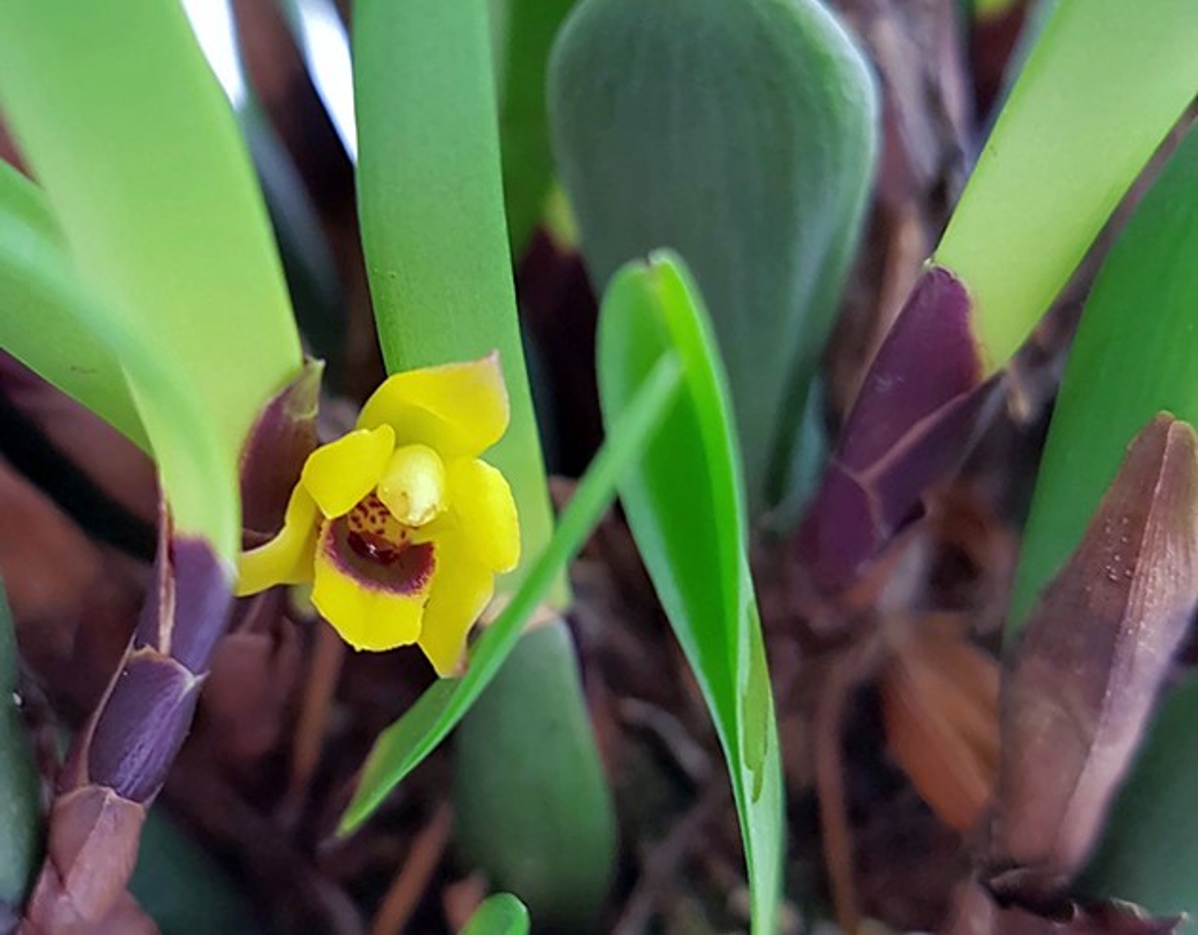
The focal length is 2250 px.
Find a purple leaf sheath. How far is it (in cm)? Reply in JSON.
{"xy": [898, 430], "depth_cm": 19.0}
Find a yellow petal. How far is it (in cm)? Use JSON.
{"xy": [444, 407], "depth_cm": 15.9}
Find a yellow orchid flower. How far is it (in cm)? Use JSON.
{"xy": [402, 517], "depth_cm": 15.9}
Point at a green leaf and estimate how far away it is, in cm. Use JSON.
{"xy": [518, 609], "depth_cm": 14.2}
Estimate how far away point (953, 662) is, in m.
0.221
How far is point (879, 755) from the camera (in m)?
0.229
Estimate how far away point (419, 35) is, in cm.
14.9
